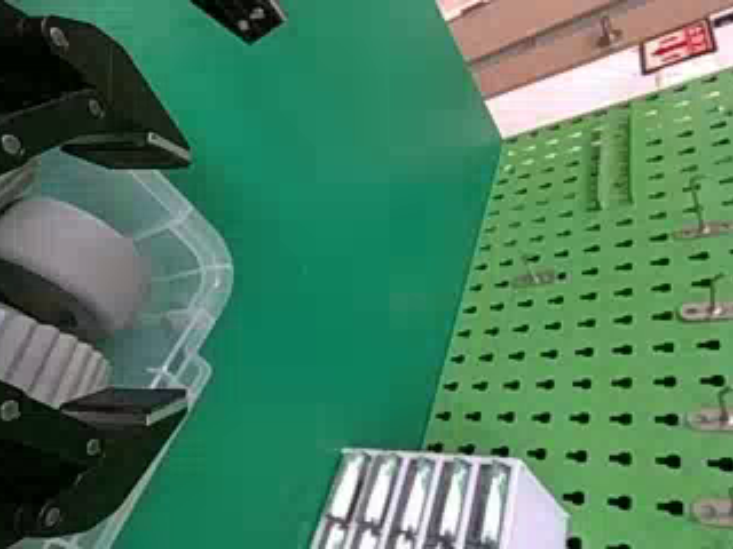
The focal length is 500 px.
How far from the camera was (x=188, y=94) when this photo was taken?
1.627 feet

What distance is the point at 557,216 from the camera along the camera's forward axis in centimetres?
87.9

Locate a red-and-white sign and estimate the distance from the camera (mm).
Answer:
[679,46], 1222 mm

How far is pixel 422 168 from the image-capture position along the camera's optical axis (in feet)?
2.73

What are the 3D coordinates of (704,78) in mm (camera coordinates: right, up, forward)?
(650, 378, 903)

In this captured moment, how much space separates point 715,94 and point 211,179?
2.944 ft

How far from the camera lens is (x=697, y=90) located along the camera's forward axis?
2.923 feet

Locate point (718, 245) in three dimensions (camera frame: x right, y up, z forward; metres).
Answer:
(0.492, 0.040, 0.655)

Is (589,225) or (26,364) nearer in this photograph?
(26,364)

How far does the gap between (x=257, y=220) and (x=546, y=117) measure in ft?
3.51

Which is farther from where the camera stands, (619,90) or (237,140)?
(619,90)

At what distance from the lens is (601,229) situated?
0.80 metres

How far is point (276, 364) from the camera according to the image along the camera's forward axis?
1.751ft

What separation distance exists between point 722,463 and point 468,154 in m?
0.68

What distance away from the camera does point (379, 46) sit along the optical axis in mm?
776

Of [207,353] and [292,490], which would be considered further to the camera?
[292,490]

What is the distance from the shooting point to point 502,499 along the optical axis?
1.444 feet

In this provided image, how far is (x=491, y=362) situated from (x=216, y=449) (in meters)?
0.43
